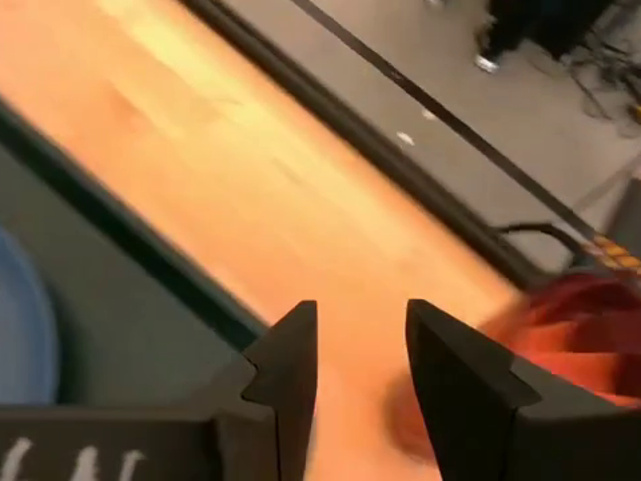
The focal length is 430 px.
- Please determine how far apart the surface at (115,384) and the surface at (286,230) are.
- 14.4 centimeters
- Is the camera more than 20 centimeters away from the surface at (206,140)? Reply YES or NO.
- YES
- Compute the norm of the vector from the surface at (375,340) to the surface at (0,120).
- 29.4 centimeters
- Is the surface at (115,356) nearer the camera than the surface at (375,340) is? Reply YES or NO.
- YES
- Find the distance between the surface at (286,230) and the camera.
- 30.9 centimeters
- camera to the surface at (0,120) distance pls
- 29.0 centimeters
